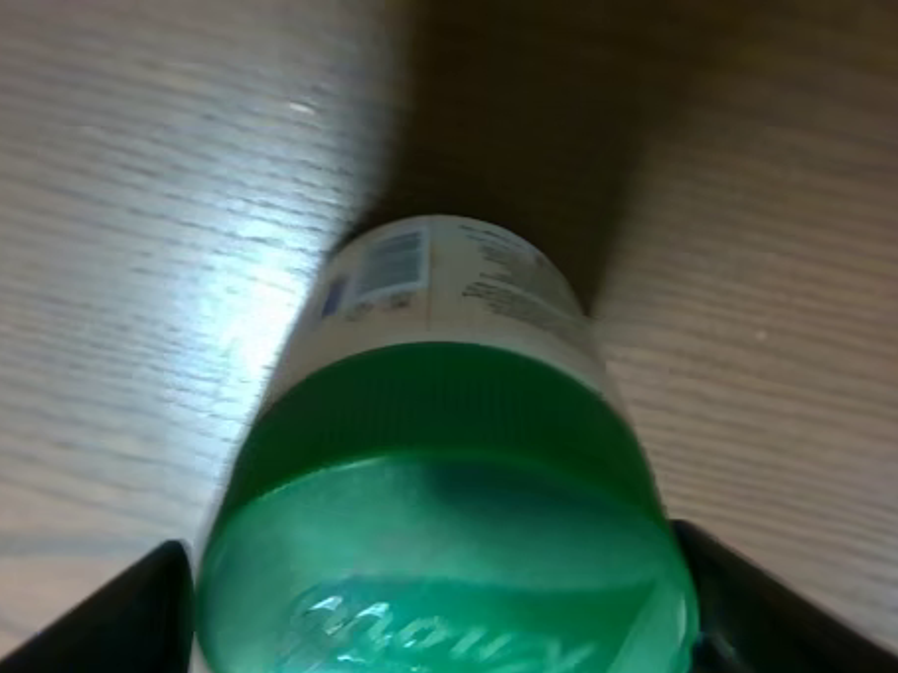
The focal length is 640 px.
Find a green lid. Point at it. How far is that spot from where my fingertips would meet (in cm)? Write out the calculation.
Where the fingertips would meet: at (408, 587), depth ≈ 9.5 cm
Green lid: at (445, 571), depth ≈ 7.4 cm
Forward = object depth - fingertip depth = 7.4 - 9.5 = -2.1 cm
Right of the fingertips ≈ 0.4 cm
Down from the fingertips ≈ -1.0 cm
Total distance = sqrt(forward^2 + right^2 + down^2) = sqrt((-2.1)^2 + 0.4^2 + (-1.0)^2) = 2.4 cm
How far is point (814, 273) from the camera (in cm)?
14.1
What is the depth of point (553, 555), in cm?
7.3
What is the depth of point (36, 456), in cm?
17.7
